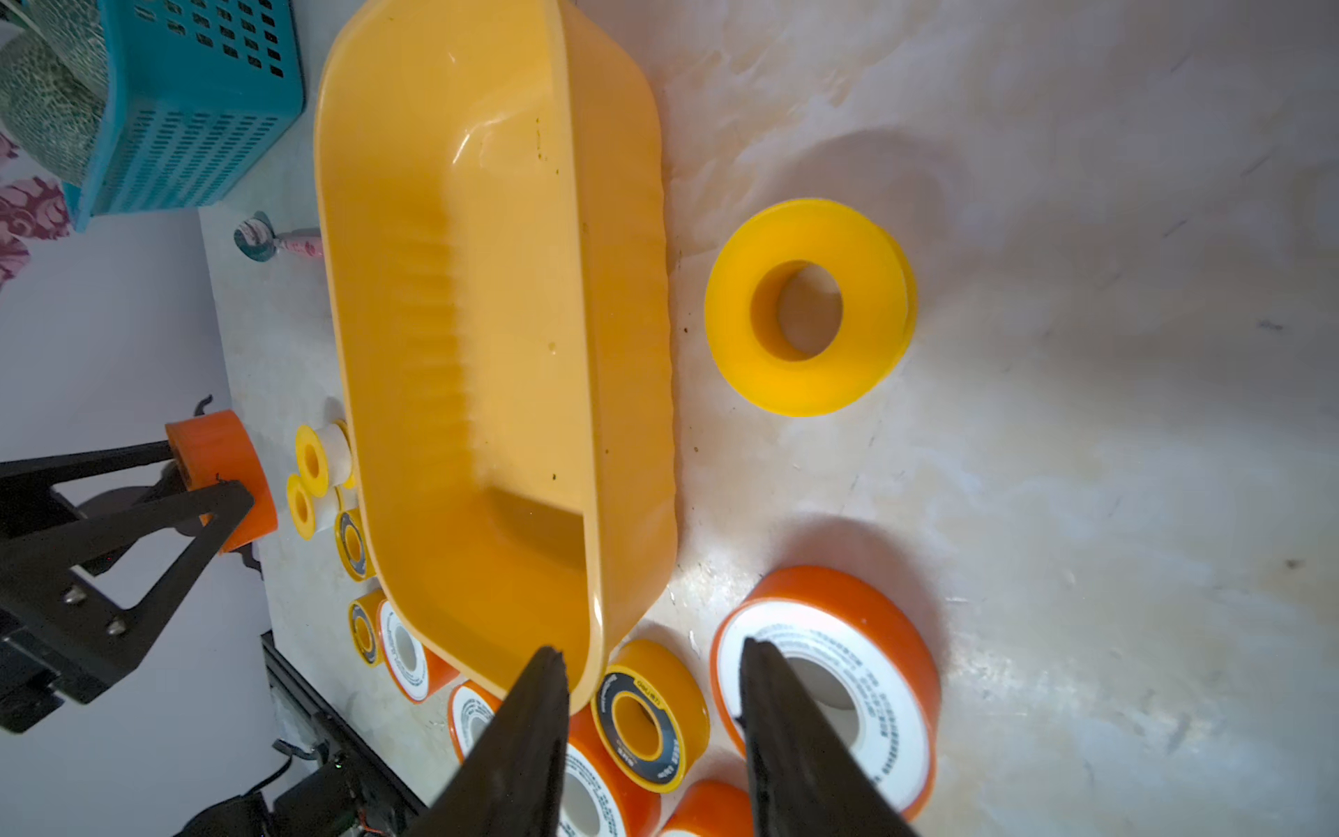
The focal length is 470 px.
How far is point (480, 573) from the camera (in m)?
0.259
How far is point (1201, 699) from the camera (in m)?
0.117
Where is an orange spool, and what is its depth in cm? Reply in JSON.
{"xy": [211, 443], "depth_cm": 24.0}
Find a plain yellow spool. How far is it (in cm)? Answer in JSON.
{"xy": [802, 234], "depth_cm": 13.2}
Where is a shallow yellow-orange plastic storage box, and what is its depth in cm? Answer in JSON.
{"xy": [490, 126], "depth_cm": 23.2}
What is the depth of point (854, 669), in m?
0.146
